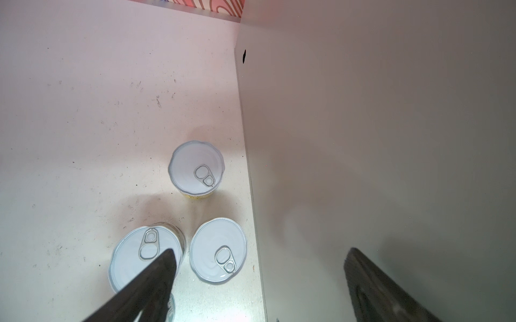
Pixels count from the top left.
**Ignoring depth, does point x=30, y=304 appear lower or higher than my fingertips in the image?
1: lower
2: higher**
1

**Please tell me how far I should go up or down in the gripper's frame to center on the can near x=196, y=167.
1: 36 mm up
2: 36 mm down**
2

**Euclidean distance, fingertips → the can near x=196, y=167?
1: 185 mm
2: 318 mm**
1

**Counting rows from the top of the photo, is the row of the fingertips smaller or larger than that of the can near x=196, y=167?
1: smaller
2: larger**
2

